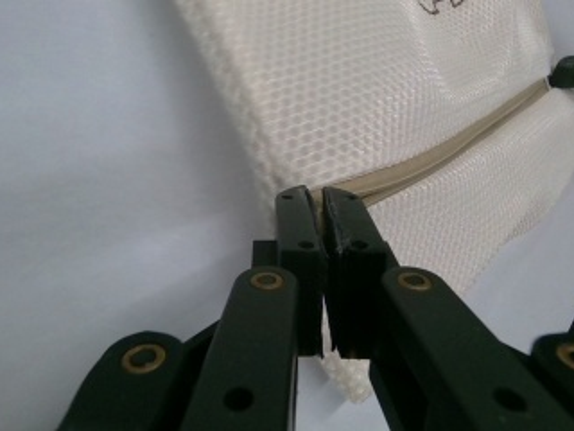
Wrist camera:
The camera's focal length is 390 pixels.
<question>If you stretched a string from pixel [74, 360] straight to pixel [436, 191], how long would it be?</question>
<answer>18 cm</answer>
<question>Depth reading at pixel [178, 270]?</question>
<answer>14 cm</answer>
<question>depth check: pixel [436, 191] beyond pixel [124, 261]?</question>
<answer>yes</answer>
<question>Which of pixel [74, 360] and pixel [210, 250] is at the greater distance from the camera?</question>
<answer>pixel [210, 250]</answer>
